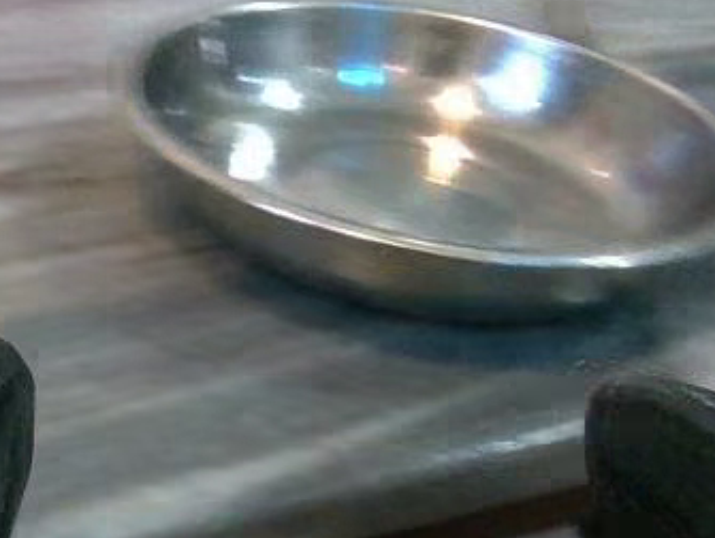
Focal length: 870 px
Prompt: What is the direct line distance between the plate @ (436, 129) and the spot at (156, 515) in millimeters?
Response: 168 mm.

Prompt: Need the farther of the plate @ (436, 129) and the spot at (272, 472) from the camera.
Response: The plate @ (436, 129).

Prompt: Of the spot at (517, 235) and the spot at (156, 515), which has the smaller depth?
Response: The spot at (156, 515).

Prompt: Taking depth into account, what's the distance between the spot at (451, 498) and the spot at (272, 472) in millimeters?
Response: 37 mm.

